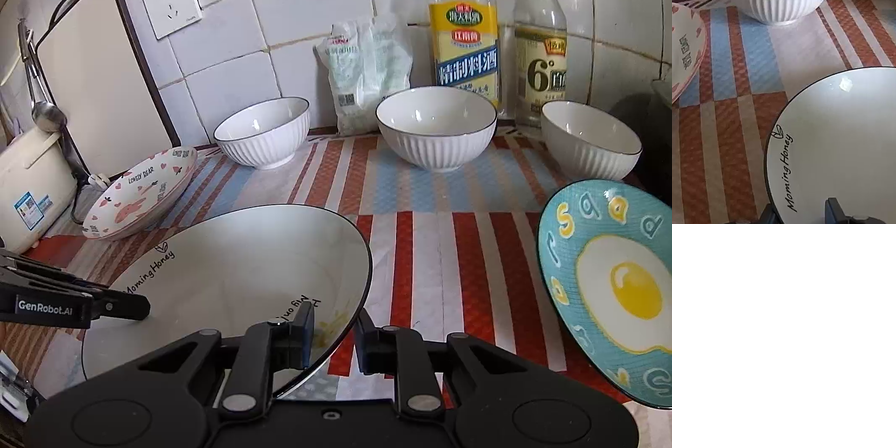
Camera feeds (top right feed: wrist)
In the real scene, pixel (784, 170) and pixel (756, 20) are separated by 20.9 cm, point to point.
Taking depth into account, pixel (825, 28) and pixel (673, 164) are 21.9 cm apart.
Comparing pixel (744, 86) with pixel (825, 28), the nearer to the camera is pixel (744, 86).
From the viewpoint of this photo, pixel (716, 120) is 23.6 cm away.
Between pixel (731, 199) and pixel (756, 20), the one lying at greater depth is pixel (756, 20).
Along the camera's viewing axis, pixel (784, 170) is 17.2 cm out.
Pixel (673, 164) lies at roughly 21.0 cm from the camera.
